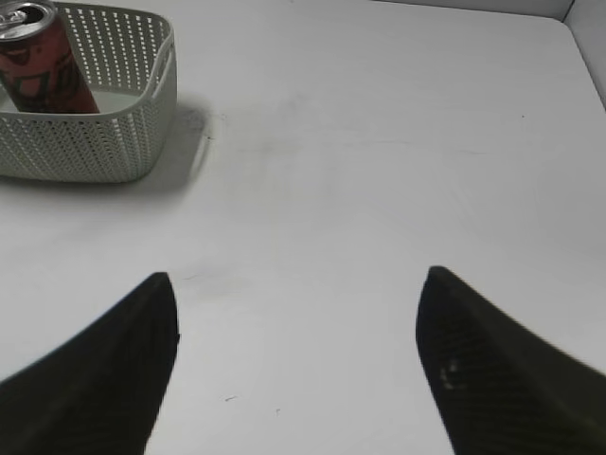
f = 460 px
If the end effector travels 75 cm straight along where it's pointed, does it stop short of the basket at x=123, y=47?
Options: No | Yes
No
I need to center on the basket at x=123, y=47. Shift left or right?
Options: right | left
left
